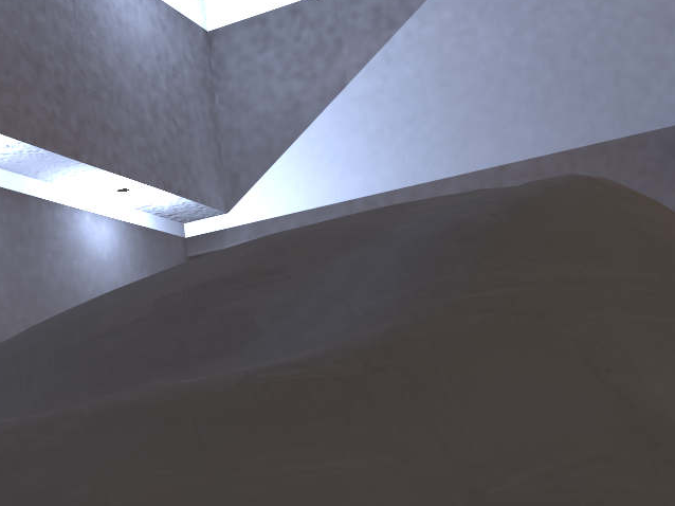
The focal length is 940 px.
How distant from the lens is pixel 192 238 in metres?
4.05

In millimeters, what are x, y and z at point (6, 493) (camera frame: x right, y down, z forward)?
(-86, 62, 235)

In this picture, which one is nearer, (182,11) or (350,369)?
(350,369)

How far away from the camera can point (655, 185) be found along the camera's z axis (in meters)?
3.38

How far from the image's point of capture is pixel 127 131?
3.36 meters

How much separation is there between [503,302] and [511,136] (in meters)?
3.37

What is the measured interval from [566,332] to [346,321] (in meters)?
0.07

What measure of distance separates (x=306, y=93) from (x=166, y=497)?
377cm

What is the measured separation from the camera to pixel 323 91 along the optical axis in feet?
12.8

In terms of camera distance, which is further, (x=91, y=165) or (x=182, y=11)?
(x=182, y=11)

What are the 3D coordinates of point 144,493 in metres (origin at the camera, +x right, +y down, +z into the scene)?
(-0.05, 0.06, 0.23)

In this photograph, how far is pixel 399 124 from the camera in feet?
12.3

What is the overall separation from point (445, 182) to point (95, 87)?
1.36 meters

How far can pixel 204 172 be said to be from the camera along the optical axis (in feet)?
12.7

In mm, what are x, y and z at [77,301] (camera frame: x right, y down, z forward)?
(-919, 170, 3256)

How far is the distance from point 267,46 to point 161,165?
824mm

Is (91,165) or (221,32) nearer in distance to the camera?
(91,165)

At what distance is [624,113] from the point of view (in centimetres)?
345

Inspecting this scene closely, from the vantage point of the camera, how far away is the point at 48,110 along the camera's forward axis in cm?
294

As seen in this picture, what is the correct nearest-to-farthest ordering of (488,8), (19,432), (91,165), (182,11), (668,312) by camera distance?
(19,432), (668,312), (91,165), (488,8), (182,11)

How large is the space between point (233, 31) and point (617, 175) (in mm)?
1739

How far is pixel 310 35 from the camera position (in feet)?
13.0

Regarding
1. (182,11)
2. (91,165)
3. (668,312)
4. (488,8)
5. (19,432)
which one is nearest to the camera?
(19,432)
